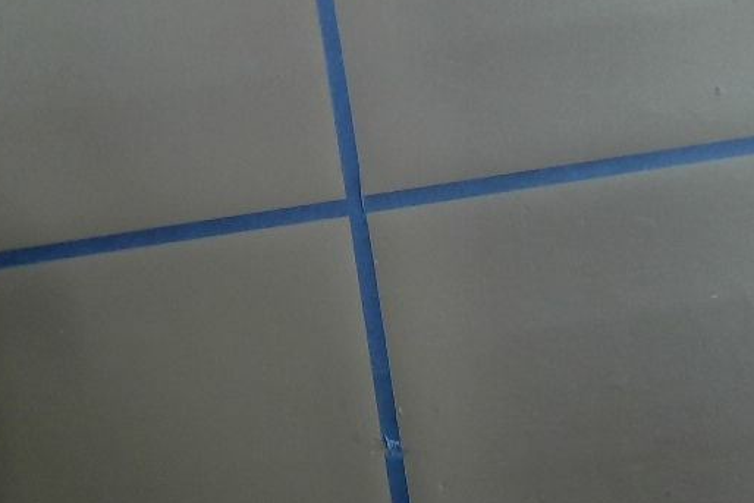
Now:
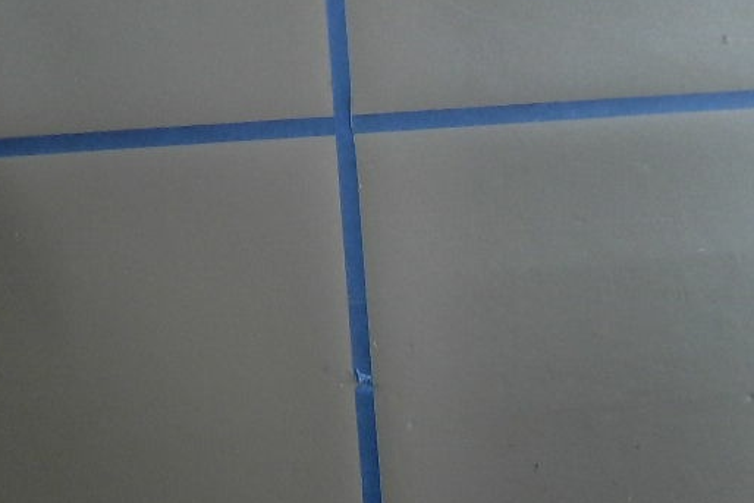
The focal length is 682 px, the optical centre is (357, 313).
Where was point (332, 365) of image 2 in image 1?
[361, 435]
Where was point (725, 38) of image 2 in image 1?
[718, 90]
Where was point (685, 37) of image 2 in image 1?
[679, 93]
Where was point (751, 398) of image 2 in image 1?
out of view
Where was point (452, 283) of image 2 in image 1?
[471, 347]
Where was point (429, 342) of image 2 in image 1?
[453, 406]
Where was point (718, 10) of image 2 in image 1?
[708, 64]
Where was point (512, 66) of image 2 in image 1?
[512, 136]
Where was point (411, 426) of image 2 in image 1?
[442, 489]
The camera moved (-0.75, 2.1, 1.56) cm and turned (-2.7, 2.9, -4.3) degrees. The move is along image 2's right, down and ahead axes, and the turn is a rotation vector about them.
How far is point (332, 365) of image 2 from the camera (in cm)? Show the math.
Match in image 1: (361, 435)
Lens distortion: small
With the camera's turn undone = (361, 435) rotated by (2.7, -2.9, 4.3) degrees = (319, 401)
Shift in y = 401 - 365 = 36 px
Pixels from centre = 401 - 313 = 88 px
Depth = (focal length × move down - pixels from centre × move ahead) / shift = (682 × 2.1 - 88 × 1.56) / 36 = (1432.2 - 137.28) / 36 = 1294.92 / 36 = 36.0 cm
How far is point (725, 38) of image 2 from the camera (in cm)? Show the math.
Match in image 1: (718, 90)
Lens distortion: small
With the camera's turn undone = (718, 90) rotated by (2.7, -2.9, 4.3) degrees = (697, 86)
Shift in y = 86 - 38 = 48 px
Pixels from centre = 86 - 313 = -227 px
Depth = (focal length × move down - pixels from centre × move ahead) / shift = (682 × 2.1 - (-227) × 1.56) / 48 = (1432.2 - (-354.12)) / 48 = 1786.32 / 48 = 37.2 cm
